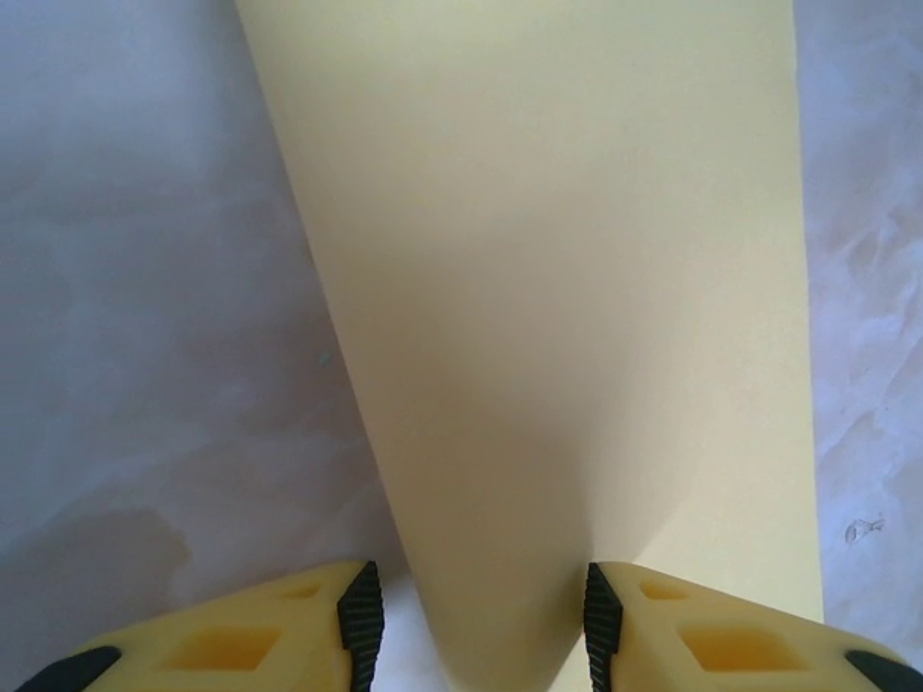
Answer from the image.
Give the sideways, vertical and forward/back distances from the fingertips to the yellow paper sheet at <549, 189>. Answer in a sentence.
Answer:
I'd say 1.0 centimeters to the right, 5.7 centimeters up and 2.4 centimeters forward.
